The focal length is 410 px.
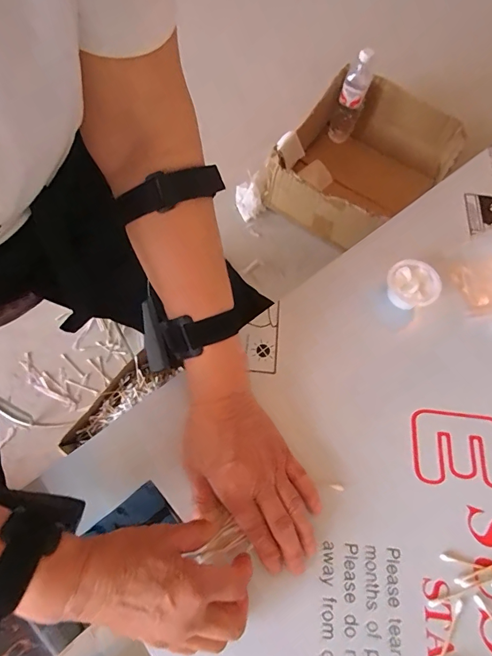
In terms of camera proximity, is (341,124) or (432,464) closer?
(432,464)

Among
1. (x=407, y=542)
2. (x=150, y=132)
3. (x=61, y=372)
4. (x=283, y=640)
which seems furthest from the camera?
(x=61, y=372)

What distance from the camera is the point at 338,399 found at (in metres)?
0.408

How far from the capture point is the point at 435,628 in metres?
0.335

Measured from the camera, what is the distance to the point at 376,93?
1079mm

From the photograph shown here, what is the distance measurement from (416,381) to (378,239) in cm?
17.3

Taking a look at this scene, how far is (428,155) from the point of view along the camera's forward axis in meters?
1.114

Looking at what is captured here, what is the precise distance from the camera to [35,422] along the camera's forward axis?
781mm

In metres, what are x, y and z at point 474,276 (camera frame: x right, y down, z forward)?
(0.253, -0.056, 0.469)

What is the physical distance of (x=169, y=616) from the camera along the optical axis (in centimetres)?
26.3

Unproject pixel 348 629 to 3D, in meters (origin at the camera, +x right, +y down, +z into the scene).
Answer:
(0.084, 0.246, 0.328)

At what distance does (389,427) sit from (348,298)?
0.142 meters

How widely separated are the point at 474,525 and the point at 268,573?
0.628ft

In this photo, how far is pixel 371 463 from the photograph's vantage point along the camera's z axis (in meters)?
0.387

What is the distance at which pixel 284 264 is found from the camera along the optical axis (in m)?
0.976

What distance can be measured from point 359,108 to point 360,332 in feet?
2.899

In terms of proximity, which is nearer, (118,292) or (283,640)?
(283,640)

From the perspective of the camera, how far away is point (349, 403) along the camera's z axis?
408 mm

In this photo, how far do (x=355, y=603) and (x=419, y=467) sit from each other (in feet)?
0.435

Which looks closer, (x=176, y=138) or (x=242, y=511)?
(x=176, y=138)

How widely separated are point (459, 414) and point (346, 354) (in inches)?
4.84

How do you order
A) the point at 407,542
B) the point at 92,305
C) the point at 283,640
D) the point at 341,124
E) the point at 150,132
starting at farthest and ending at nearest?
the point at 341,124 → the point at 92,305 → the point at 407,542 → the point at 283,640 → the point at 150,132

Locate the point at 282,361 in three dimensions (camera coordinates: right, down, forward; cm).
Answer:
(3.7, 3.4, 41.8)
